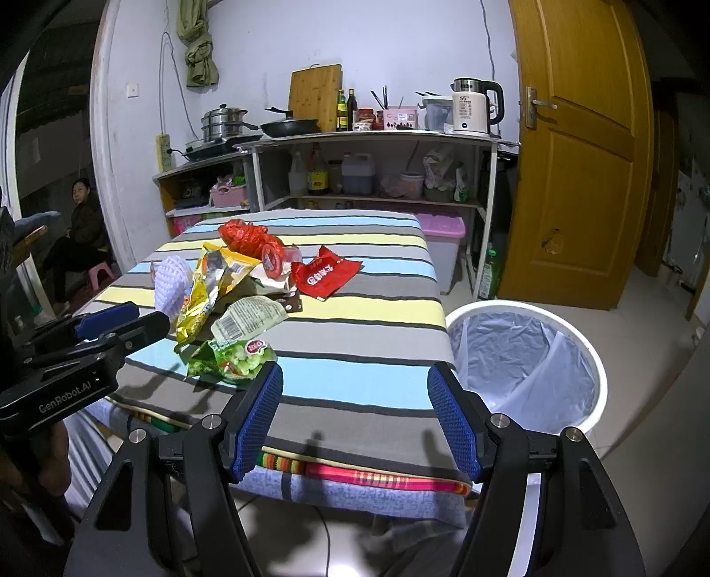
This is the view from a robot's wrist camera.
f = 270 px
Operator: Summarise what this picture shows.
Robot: A gripper with blue pads faces a cloth-covered table holding a pile of crumpled packets and wrappers, with a lined white bin beside it, kitchen shelves behind and a person sitting off to the left.
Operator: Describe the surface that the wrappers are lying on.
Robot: The wrappers are on a table covered with a cloth striped in grey, yellow, light blue and black.
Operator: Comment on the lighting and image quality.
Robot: The room is lit well enough to see the table clearly, with darker areas at the sides and wide-angle distortion with dark corners.
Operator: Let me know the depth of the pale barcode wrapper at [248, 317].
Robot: 27 centimetres.
